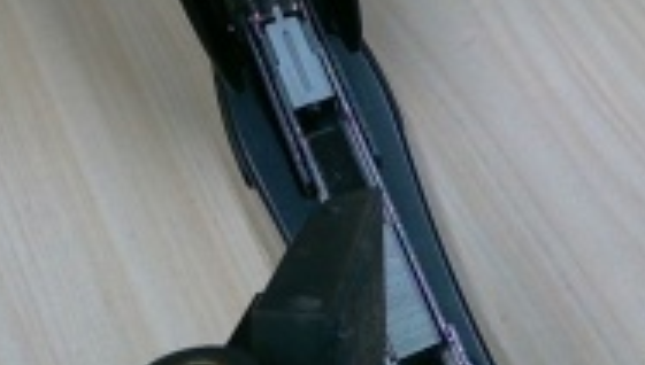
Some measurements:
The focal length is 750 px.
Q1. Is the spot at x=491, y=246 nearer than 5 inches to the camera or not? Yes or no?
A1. no

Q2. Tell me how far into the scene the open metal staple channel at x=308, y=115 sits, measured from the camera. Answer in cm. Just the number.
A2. 21.6

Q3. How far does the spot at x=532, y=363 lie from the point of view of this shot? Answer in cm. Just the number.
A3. 21.4

